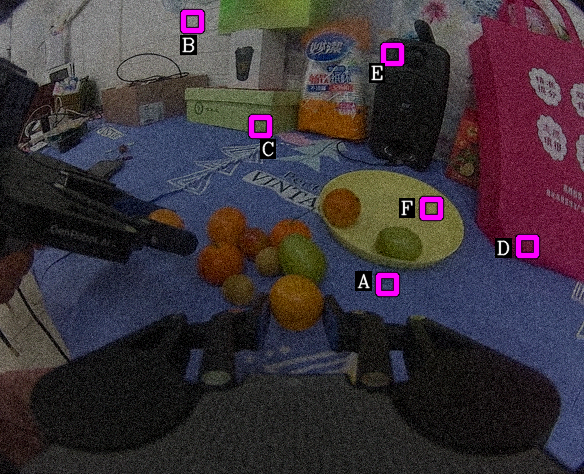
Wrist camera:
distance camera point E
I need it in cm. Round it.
36 cm
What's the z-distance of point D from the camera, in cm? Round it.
25 cm
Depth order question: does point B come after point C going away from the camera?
Yes
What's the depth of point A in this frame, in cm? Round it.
24 cm
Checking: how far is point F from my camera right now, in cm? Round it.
34 cm
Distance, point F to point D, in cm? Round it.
15 cm
